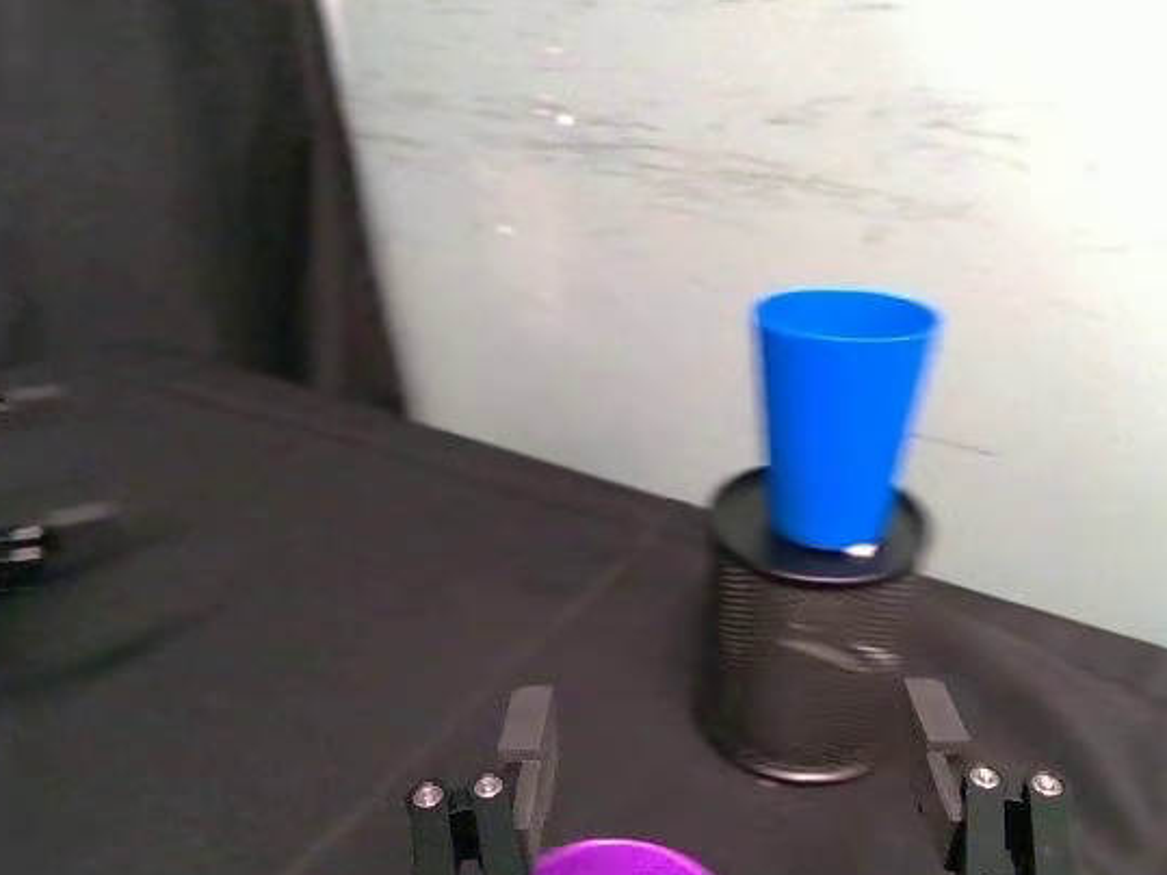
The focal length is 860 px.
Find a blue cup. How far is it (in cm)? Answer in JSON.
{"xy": [847, 354], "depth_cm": 26.3}
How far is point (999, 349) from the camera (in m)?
0.653
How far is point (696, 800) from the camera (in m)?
0.321
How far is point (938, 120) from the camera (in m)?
0.615
